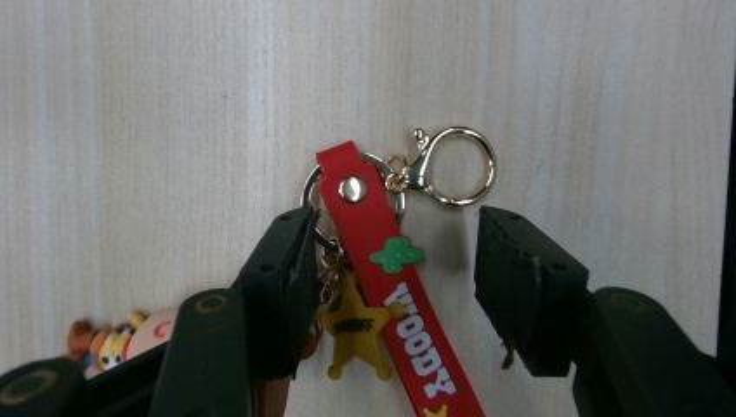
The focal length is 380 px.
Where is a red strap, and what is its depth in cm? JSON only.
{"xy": [422, 355], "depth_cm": 10.4}
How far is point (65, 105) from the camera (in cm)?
11.0
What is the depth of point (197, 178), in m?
0.11
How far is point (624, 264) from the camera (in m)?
0.12
